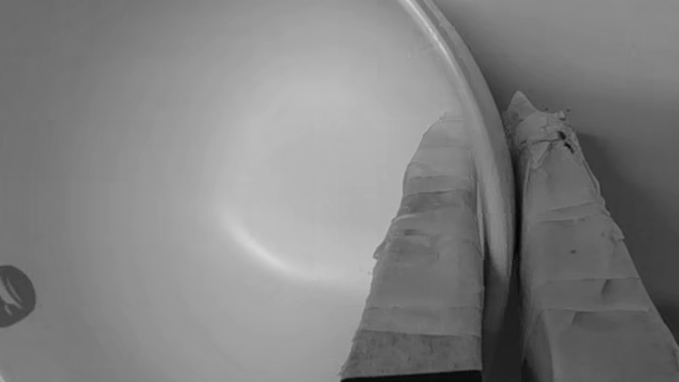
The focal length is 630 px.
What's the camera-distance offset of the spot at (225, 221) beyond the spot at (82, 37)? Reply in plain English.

The front-to-back separation from the spot at (82, 37) back to the spot at (225, 221) is 29 mm.

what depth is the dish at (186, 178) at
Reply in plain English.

The dish at (186, 178) lies at roughly 202 mm from the camera.

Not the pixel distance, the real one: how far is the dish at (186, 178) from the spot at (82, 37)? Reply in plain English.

The straight-line distance between the dish at (186, 178) and the spot at (82, 37) is 51 mm.

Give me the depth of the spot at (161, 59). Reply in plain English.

Seen from the camera, the spot at (161, 59) lies at a depth of 186 mm.

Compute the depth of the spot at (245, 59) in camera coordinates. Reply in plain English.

The estimated depth of the spot at (245, 59) from the camera is 183 mm.

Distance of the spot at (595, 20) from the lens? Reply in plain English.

Measured from the camera, the spot at (595, 20) is 159 mm away.

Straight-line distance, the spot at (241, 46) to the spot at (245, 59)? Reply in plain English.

Measured in 3D, the distance from the spot at (241, 46) to the spot at (245, 59) is 4 mm.

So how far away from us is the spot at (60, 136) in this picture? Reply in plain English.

The camera is separated from the spot at (60, 136) by 182 mm.

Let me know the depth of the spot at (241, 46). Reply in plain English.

The camera sees the spot at (241, 46) at a depth of 182 mm.

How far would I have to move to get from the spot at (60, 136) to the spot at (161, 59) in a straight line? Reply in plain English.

The real-world distance between the spot at (60, 136) and the spot at (161, 59) is approximately 33 mm.

